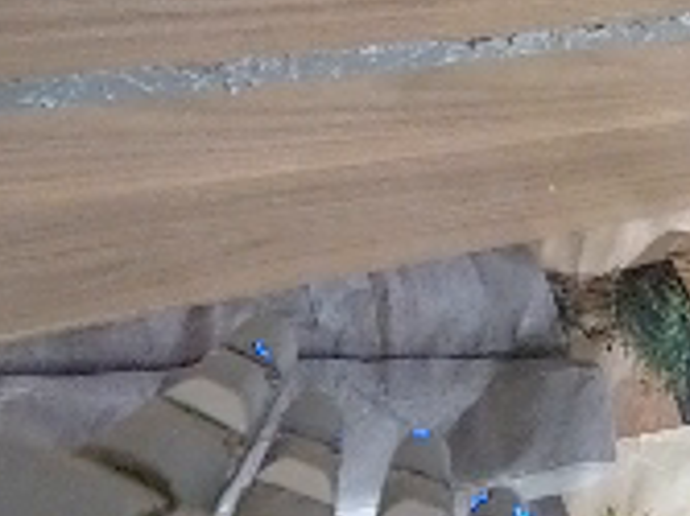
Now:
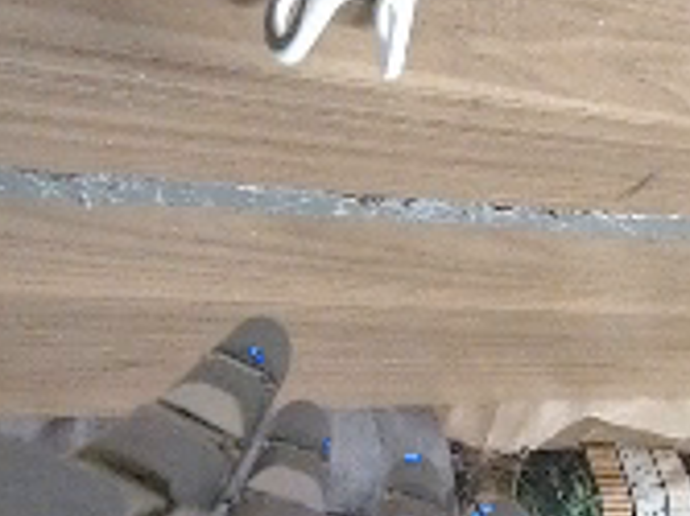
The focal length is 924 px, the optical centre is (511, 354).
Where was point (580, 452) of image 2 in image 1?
[668, 263]
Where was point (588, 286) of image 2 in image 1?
[671, 96]
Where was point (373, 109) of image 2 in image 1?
out of view
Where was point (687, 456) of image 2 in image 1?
out of view
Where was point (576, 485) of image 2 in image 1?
[668, 294]
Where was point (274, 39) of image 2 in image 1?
out of view
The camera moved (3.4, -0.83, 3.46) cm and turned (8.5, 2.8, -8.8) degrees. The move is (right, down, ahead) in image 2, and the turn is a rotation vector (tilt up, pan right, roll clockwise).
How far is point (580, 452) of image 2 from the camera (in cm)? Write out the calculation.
Match in image 1: (668, 263)
Lens distortion: small, but non-square pixels can throw off triangulation
Estimated depth ~ 66.7 cm
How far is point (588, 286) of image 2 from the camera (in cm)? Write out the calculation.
Match in image 1: (671, 96)
Lens distortion: small, but non-square pixels can throw off triangulation
Estimated depth ~ 47.7 cm
